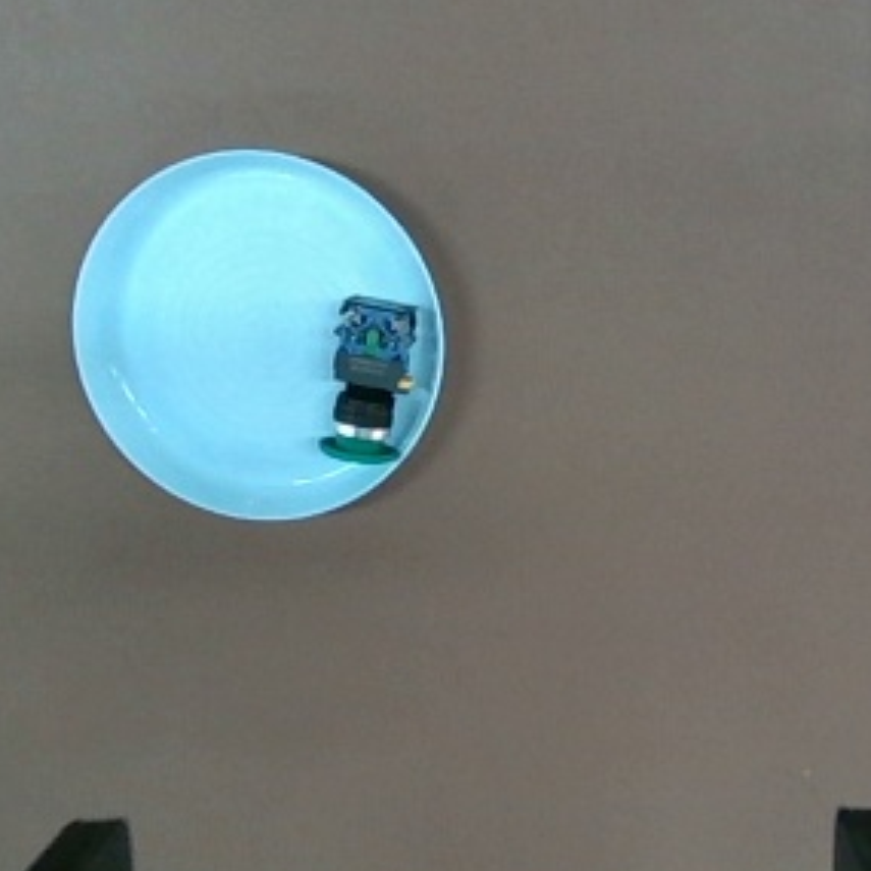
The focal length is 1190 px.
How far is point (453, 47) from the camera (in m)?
0.563
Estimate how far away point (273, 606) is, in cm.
63.0
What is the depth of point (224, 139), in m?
0.578
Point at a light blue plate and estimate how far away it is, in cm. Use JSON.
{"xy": [221, 273], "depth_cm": 59.1}
